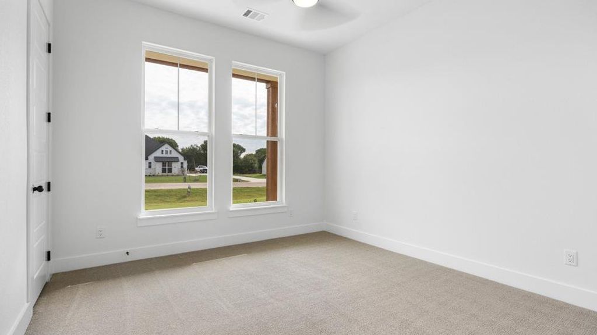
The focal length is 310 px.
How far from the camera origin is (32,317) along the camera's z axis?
2.18 m

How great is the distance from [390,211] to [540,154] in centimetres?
178

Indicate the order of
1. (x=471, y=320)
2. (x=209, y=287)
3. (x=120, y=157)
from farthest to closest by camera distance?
(x=120, y=157), (x=209, y=287), (x=471, y=320)

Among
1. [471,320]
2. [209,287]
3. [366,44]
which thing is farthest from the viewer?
[366,44]

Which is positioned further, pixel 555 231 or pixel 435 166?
pixel 435 166

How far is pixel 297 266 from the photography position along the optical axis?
131 inches

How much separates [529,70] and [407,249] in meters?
2.25

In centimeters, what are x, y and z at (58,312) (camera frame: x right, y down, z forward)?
(-176, 106, 228)

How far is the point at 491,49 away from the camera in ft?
9.65

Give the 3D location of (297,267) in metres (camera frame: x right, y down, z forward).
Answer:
(-0.01, 1.07, 3.28)

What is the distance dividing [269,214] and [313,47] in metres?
2.69

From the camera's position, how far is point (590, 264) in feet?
7.69

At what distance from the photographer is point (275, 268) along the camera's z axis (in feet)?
10.6

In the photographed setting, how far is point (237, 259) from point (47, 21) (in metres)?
2.98

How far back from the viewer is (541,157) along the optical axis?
2.60 metres

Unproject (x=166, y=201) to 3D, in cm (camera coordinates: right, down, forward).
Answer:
(-163, 42, 382)

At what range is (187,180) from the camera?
13.0 feet

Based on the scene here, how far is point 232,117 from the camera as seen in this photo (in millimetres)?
4315

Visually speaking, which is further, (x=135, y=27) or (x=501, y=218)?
(x=135, y=27)

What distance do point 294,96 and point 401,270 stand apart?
2.96 meters

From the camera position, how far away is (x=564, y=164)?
8.13ft

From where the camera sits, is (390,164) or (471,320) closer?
(471,320)

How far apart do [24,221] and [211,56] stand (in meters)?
2.76
